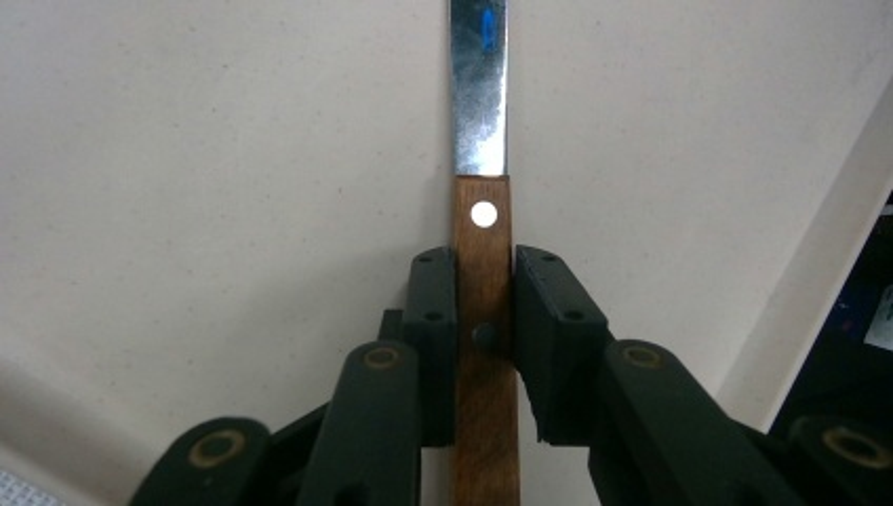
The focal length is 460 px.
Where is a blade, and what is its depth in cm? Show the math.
Pixel: (479, 30)
Edge pixels: (453, 88), (504, 88)
Size in pixels = 504 - 453 = 51 px
True size ≈ 1.1 cm
Distance from the camera = focal length * true size / size in pixels = 460 * 1.1 / 51 = 9.9 cm
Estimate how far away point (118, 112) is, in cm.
9.4
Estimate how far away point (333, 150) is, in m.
0.11
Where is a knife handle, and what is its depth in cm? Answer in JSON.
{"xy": [485, 452], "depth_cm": 9.0}
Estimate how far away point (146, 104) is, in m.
0.10
